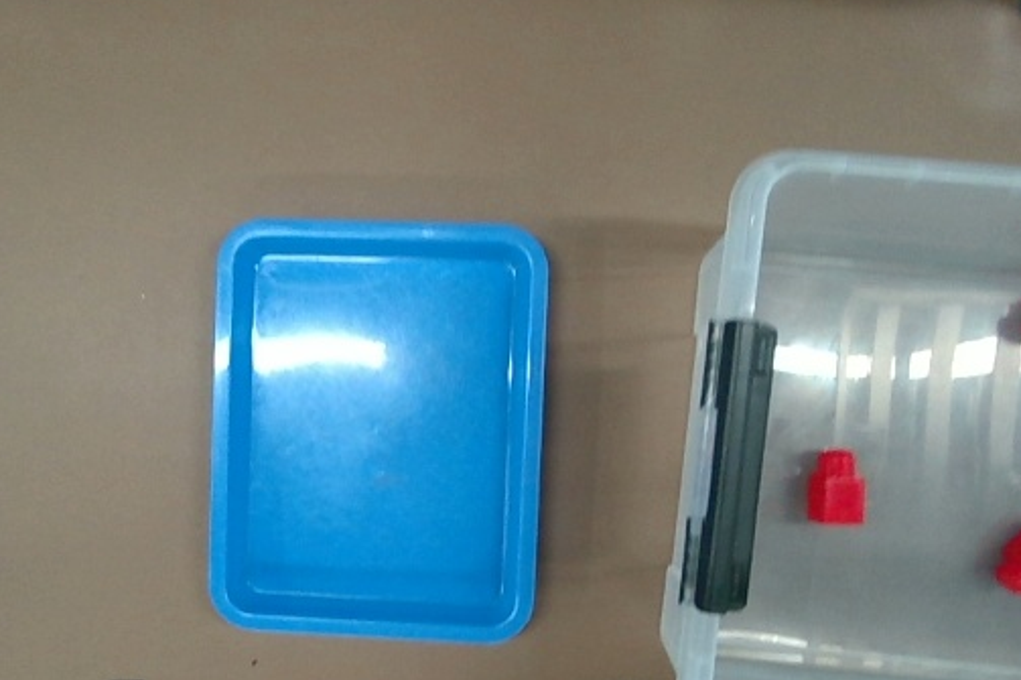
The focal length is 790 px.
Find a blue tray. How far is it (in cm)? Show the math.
Position in the image: (374, 455)
Endpoints: (368, 633), (384, 223)
Apparent size = √((384 - 368)² + (633 - 223)²) = 410 px
Actual size ≈ 32.9 cm
Distance from the camera = focal length · actual size / apparent size = 790 · 32.9 / 410 = 63.4 cm
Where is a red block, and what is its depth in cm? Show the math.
Position in the image: (835, 502)
Endpoints: (837, 449), (837, 522)
Apparent size = 522 - 449 = 73 px
Actual size ≈ 5.7 cm
Distance from the camera = focal length · actual size / apparent size = 790 · 5.7 / 73 = 61.7 cm
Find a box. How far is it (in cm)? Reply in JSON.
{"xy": [861, 658], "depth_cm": 63.8}
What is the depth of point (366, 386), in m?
0.655
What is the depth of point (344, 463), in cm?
65.9
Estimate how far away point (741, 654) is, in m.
0.643
